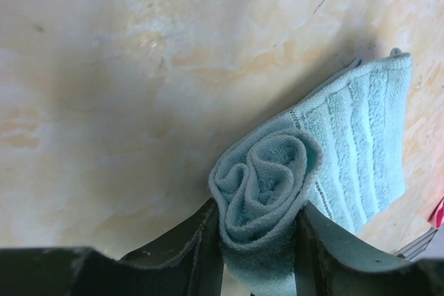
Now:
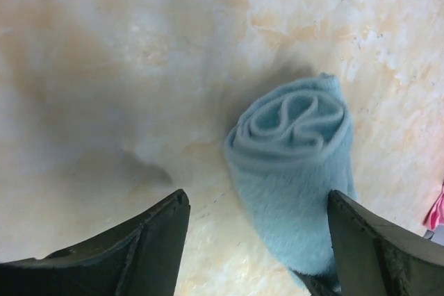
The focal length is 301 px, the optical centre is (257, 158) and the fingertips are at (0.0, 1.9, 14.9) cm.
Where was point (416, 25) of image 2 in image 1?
[421, 25]
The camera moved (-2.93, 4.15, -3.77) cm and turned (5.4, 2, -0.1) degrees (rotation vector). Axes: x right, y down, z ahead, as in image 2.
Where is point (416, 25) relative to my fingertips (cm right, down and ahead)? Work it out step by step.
In image 1: (421, 25)
Lens distortion: small
With the camera's turn undone = (421, 25) rotated by (-5.4, -2, 0.1) degrees = (402, 60)
Disparity in y = 60 - 25 = 35 px
Pixels from centre = 60 - 158 = -98 px
Depth = (focal length * move down - pixels from centre * move ahead) / disparity = (301 * 4.15 - (-98) * (-3.77)) / 35 = (1249.15 - 369.46) / 35 = 879.69 / 35 = 25.1 cm
Right of the camera: about 13.4 cm
Down from the camera: about -11.3 cm
Offset = (right, down, depth) - fingertips = (13.4, -11.3, 25.1) - (0.0, 1.9, 14.9) = (13.4, -13.2, 10.2) cm
Would closing now pinch that exact spot? no
